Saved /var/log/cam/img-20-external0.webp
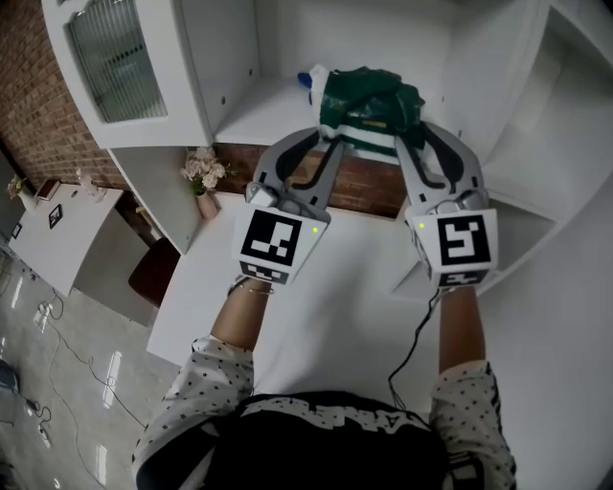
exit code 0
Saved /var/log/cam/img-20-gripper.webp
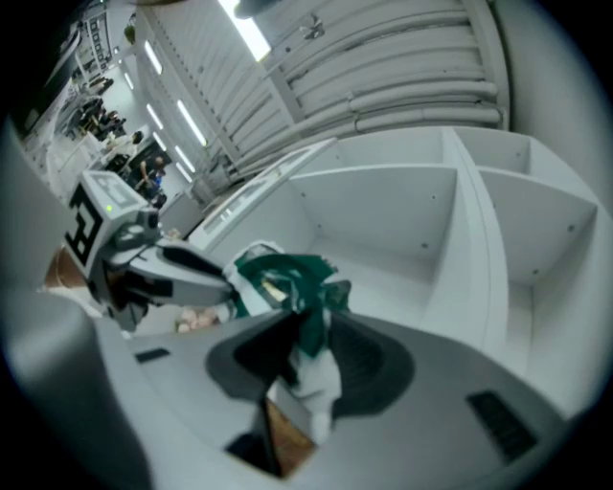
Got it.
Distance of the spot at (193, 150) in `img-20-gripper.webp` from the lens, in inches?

130.8

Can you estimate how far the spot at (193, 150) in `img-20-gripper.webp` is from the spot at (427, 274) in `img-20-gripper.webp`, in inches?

224.9

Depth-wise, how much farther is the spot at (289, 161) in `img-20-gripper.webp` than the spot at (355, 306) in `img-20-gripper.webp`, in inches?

10.1

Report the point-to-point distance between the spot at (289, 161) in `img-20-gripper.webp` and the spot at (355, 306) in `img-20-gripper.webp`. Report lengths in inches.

23.7

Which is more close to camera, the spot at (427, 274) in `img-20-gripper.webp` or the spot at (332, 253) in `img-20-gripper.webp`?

spot at (427, 274) in `img-20-gripper.webp`

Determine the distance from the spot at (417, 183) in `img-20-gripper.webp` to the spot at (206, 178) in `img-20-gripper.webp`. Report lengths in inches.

200.5

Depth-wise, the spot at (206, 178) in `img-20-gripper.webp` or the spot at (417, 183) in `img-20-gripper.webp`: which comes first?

spot at (417, 183) in `img-20-gripper.webp`

